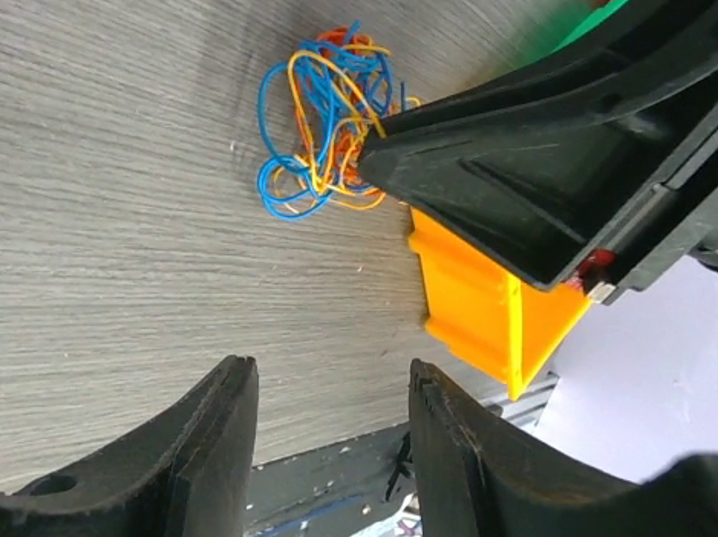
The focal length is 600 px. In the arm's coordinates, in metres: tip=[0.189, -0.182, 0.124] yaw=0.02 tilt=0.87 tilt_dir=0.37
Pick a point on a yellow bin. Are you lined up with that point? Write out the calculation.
Yellow bin: pixel (501, 325)
Spot straight below the gripper: (95, 226)
Gap right in the image ≈ 0.193 m
Gap up in the image ≈ -0.116 m
Image right, in the arm's axes = (cos(yaw), sin(yaw)) = (cos(0.02), sin(0.02)) = (1.000, 0.020)
Image up, in the arm's axes = (-sin(yaw), cos(yaw)) = (-0.020, 1.000)
Move = gap right × image right + gap up × image up = 0.193 × (1.000, 0.020) + (-0.116) × (-0.020, 1.000) = (0.195, -0.112) m
New position = tip + move = (0.189, -0.182) + (0.195, -0.112) = (0.384, -0.294) m
Length of the move = √(0.195² + (-0.112)²) = 0.225 m
Lined up (within 0.02 m)? 0.225 ≥ 0.02, so no
